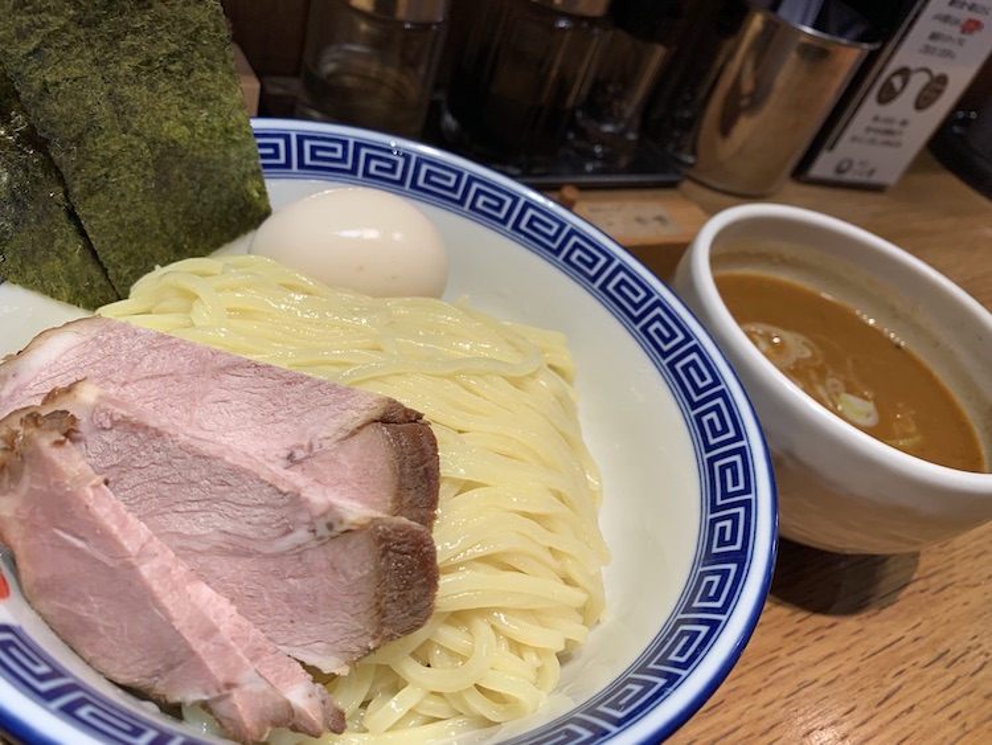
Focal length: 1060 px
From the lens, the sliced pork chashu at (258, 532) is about 22.4 centimeters away.
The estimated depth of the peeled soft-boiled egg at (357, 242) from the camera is 29.9 centimeters.
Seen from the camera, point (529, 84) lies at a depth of 40.6 centimeters.
